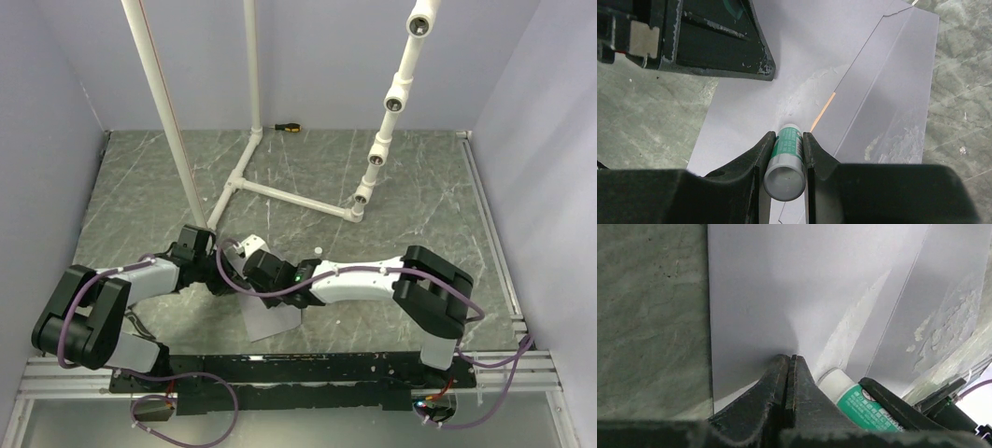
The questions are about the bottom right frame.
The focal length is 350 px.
Which one's further back, the point at (786, 258) or the point at (830, 371)? Answer in a sentence. -> The point at (830, 371) is more distant.
Tell me how far into the scene the point at (738, 276) sits, measured from the camera. Roughly is fine. Tell me briefly. -> About 4 inches.
camera to the point at (649, 407) longer than camera to the point at (616, 315)? -> yes
